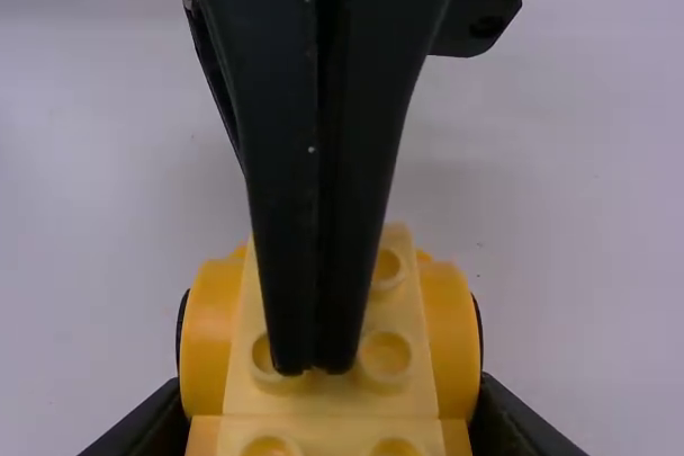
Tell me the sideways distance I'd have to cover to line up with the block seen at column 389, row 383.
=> Right by 0.8 centimetres.
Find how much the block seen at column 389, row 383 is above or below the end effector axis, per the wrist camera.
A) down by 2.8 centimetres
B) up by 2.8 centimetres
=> B
